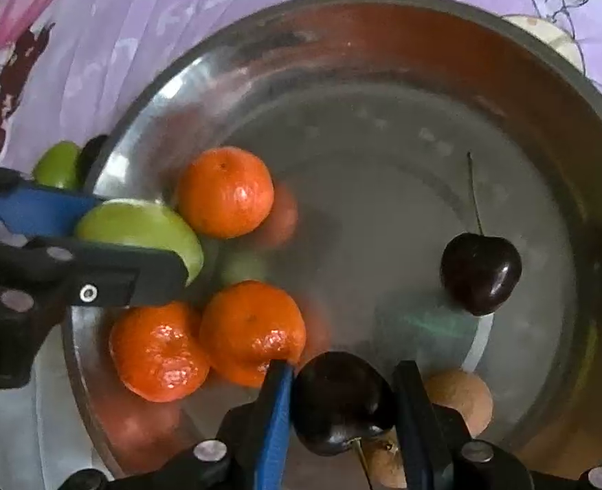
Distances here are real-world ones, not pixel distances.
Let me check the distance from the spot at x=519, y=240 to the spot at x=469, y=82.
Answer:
66 millimetres
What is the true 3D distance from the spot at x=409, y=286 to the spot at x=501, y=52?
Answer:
95 millimetres
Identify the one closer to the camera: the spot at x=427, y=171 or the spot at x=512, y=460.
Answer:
The spot at x=512, y=460
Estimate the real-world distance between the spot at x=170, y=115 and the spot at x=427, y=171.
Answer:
111 millimetres
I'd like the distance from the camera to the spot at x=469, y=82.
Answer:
150 millimetres
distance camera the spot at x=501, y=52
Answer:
132 millimetres
